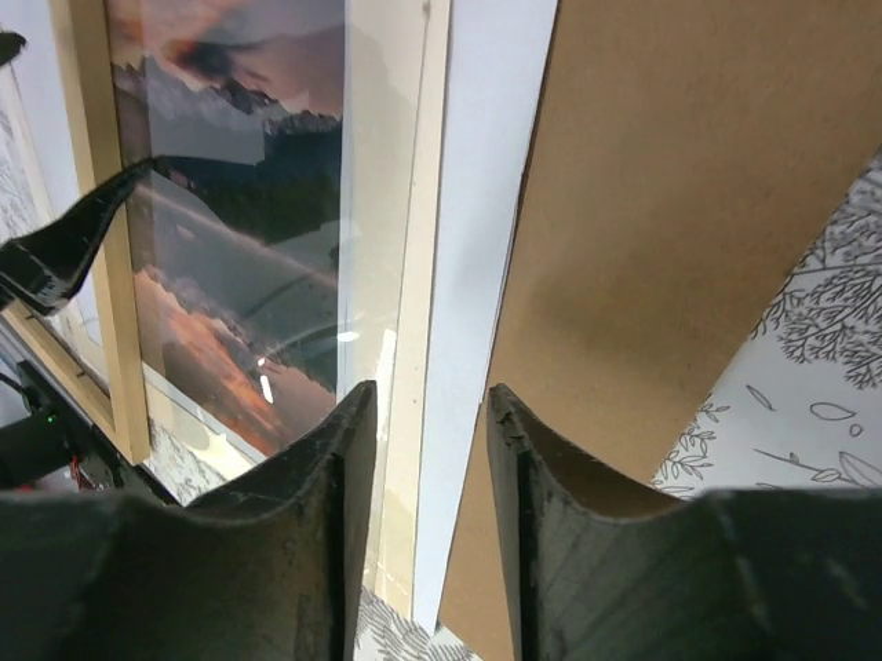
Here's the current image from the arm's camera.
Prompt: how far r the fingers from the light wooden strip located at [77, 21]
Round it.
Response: ~25 centimeters

